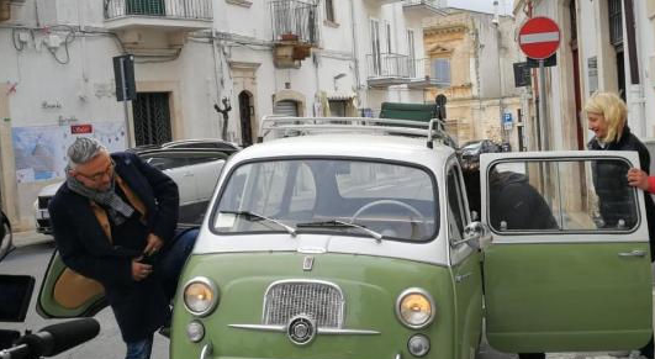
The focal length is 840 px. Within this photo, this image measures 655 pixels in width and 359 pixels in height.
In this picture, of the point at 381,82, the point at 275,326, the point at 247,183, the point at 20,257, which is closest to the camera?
the point at 275,326

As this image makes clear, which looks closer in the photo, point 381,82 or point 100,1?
point 100,1

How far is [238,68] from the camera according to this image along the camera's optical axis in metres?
25.0

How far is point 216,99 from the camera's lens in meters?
24.0

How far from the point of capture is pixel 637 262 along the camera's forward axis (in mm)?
4984

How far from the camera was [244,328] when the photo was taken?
4.35 m

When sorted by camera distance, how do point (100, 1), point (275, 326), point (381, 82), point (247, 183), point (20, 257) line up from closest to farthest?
1. point (275, 326)
2. point (247, 183)
3. point (20, 257)
4. point (100, 1)
5. point (381, 82)

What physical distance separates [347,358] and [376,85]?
103ft

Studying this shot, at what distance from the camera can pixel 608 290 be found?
16.4 feet

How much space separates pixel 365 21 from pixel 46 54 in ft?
57.4

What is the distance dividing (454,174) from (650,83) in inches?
194

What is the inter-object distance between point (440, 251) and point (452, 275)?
166 mm

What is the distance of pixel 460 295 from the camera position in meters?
4.53

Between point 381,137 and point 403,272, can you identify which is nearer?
point 403,272

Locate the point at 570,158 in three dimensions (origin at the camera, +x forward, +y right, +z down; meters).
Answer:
(5.22, 1.53, -0.13)

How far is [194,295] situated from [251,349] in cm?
45

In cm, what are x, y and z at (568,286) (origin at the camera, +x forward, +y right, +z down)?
(504, 145, 65)

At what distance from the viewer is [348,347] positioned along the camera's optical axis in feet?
13.9

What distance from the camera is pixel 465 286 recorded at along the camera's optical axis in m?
4.71

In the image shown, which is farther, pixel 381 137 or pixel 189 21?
pixel 189 21

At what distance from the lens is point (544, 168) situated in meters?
5.45

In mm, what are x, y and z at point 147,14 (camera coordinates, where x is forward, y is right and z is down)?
(21002, -4483, -4121)

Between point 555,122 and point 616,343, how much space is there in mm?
13443
